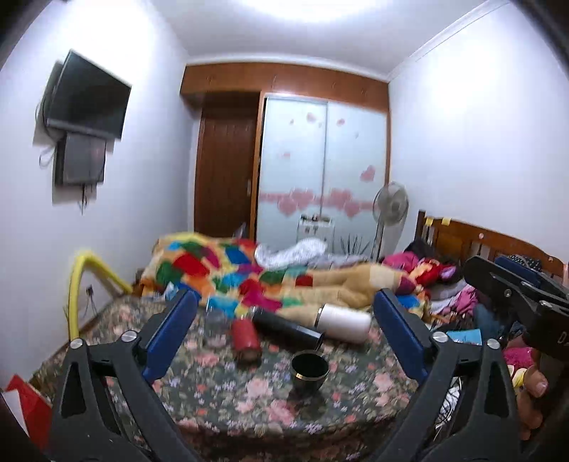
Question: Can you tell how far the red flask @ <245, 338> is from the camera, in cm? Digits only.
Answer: 44.1

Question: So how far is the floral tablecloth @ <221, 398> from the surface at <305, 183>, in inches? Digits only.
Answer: 87.7

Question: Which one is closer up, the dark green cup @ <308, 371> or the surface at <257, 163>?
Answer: dark green cup @ <308, 371>

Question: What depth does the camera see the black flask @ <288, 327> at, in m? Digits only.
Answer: 0.489

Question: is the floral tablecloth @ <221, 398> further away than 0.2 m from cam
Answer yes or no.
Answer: yes

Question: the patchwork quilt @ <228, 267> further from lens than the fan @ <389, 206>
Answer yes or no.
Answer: no

